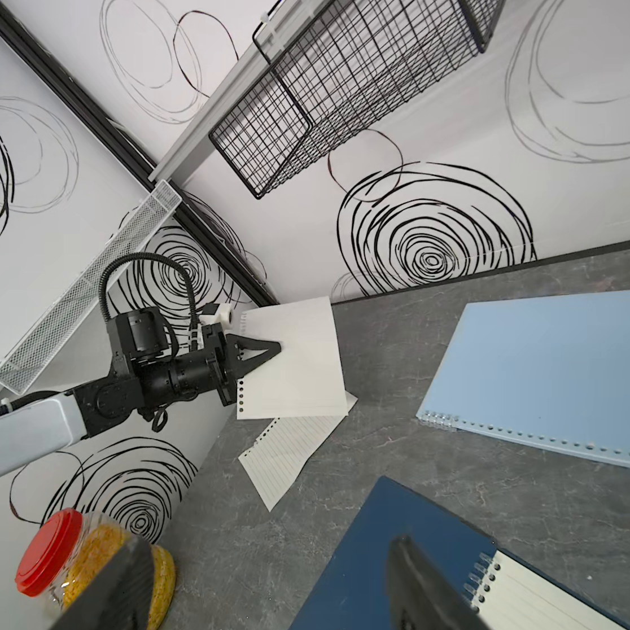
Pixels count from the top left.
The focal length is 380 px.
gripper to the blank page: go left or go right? right
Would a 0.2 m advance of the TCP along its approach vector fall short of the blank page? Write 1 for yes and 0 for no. 1
